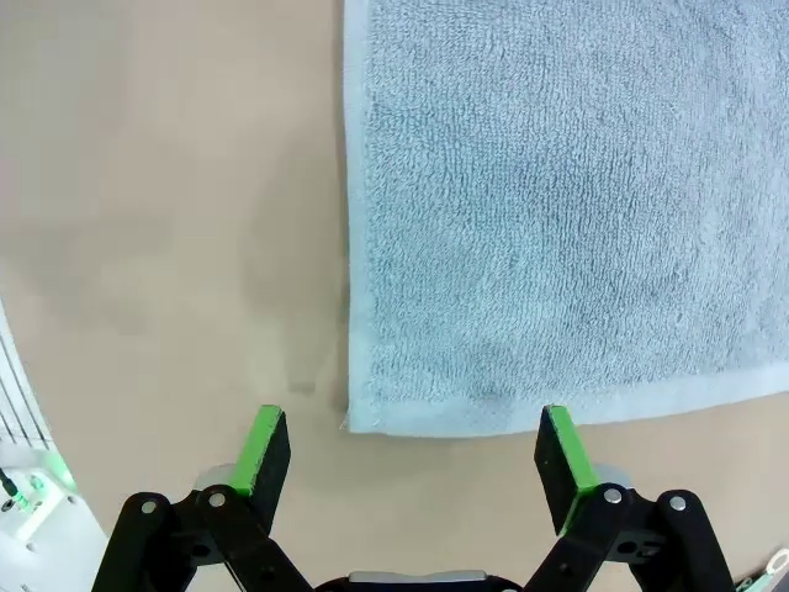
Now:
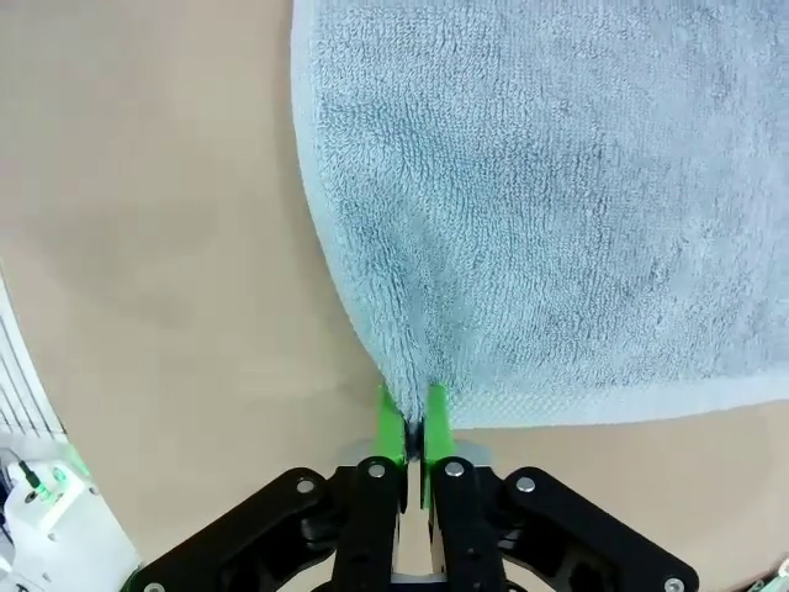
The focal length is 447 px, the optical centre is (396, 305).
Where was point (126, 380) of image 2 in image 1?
[118, 386]
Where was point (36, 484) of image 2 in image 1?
[13, 492]
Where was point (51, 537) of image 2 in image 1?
[29, 547]
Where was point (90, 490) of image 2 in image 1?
[69, 499]
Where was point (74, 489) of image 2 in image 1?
[53, 497]
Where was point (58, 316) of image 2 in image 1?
[47, 317]
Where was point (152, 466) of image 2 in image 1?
[142, 477]
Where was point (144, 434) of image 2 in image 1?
[136, 443]
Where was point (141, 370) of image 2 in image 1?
[135, 376]
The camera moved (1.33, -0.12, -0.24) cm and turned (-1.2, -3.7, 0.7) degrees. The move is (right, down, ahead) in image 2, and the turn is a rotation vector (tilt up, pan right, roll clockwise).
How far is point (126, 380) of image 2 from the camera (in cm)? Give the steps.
Same point in image 1: (118, 386)
Lens distortion: too large to triangulate
Estimated depth ≈ 16.6 cm
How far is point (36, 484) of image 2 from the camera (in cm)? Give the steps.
Same point in image 1: (13, 492)
Lens distortion: too large to triangulate
Estimated depth ≈ 33.3 cm
